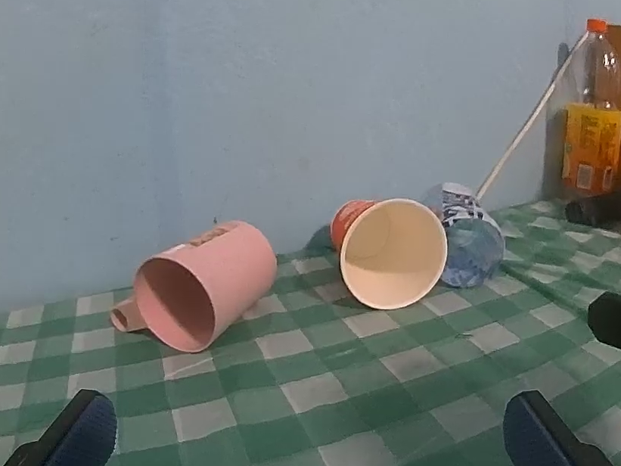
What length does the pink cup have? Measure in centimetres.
About 11.3 centimetres
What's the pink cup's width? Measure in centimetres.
About 6.6 centimetres
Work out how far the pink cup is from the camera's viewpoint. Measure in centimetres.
About 33.3 centimetres
